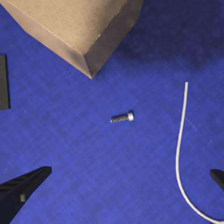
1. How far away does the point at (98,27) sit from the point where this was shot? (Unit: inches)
6.9 in
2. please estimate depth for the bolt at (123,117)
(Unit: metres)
0.247 m
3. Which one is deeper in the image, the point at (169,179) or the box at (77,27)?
the point at (169,179)
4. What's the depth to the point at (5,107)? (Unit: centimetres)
24.8 cm
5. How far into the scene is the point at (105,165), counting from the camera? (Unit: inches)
9.8 in
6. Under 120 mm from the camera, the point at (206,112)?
nope
